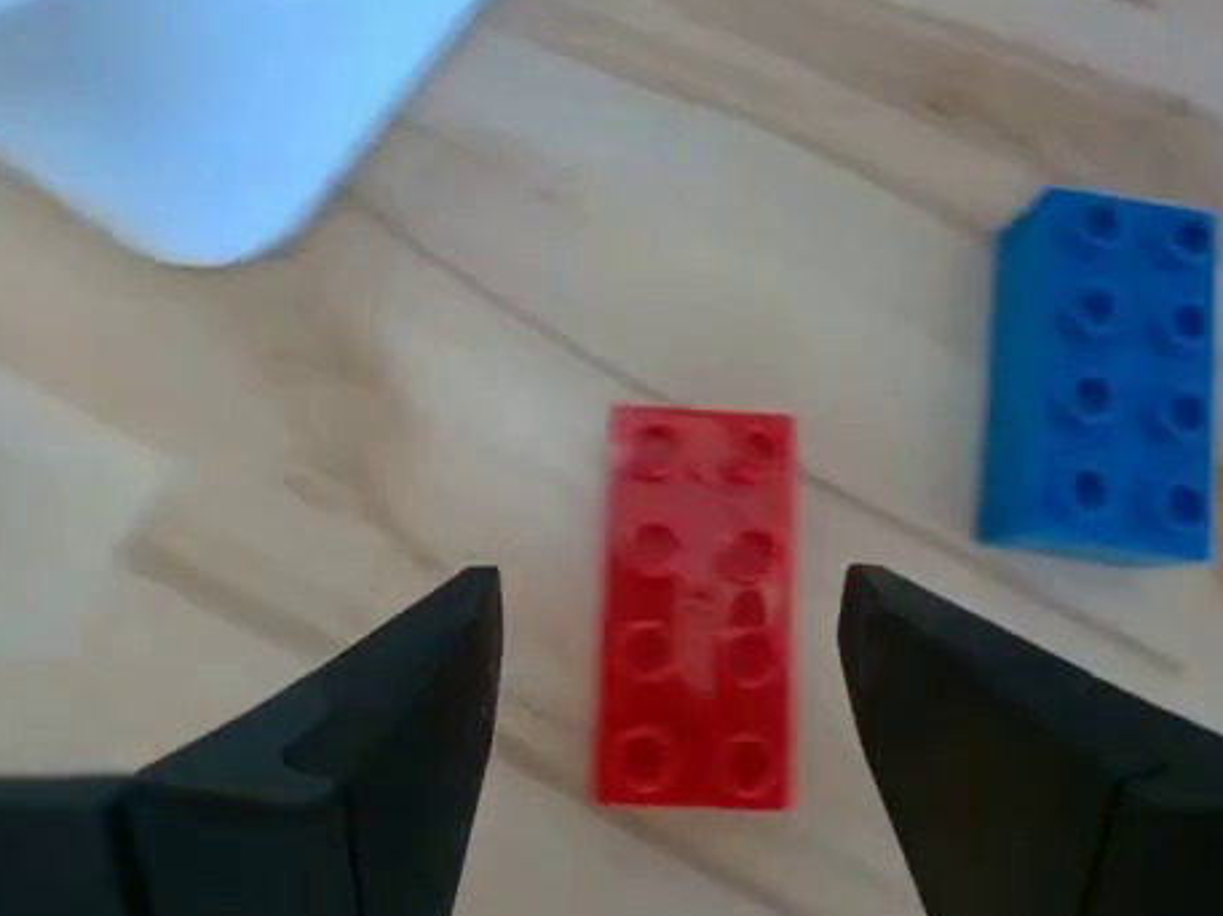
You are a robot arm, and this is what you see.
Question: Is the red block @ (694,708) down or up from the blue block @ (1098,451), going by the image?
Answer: down

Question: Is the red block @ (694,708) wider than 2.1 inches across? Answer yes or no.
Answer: no

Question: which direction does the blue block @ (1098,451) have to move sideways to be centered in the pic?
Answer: left

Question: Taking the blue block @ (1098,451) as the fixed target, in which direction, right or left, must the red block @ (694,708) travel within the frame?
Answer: right

